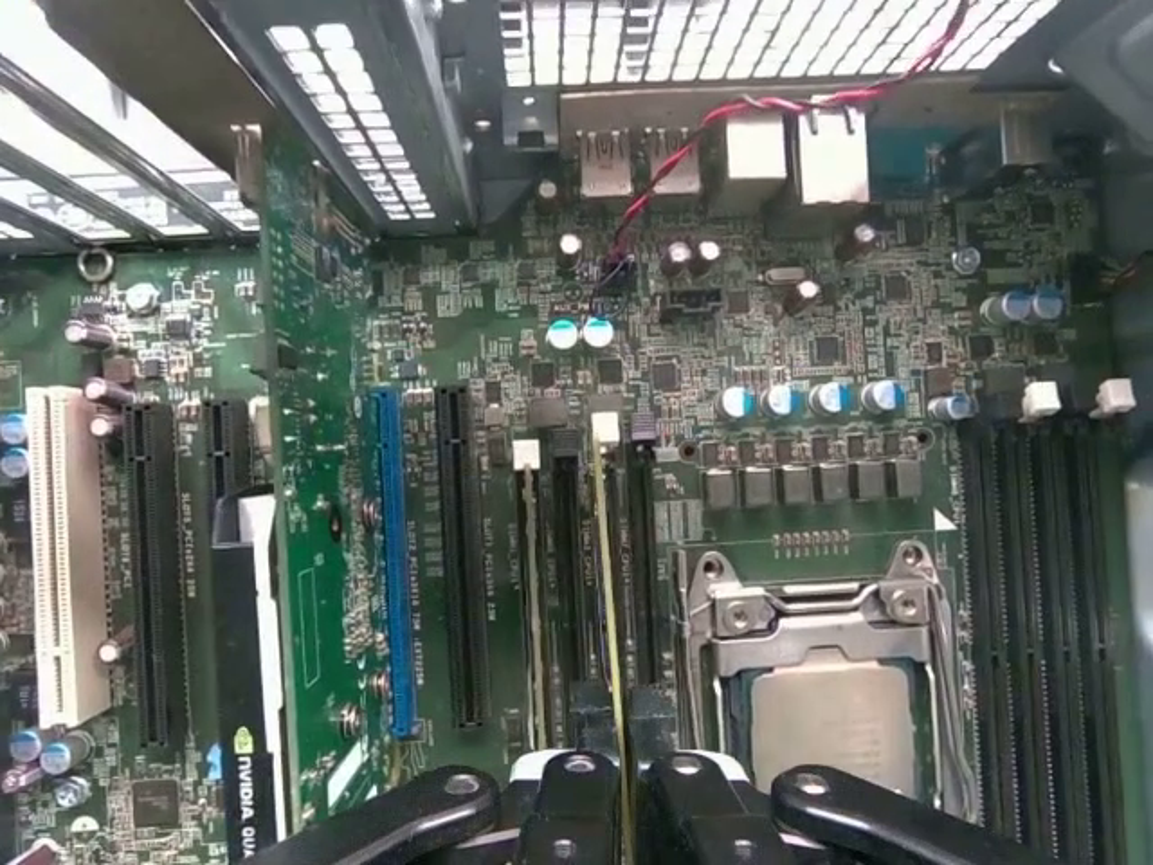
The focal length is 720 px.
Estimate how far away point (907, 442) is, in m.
0.20
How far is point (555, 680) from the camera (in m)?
0.19
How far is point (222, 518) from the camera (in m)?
0.12
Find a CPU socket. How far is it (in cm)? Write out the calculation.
Location: (829, 703)
Endpoints: (686, 689), (958, 678)
Span in the image = sqrt((958 - 686)^2 + (689 - 678)^2) = 272 px
Actual span: about 7.5 cm
Distance from the camera = focal length * actual span / span in the image = 720 * 7.5 / 272 = 19.9 cm
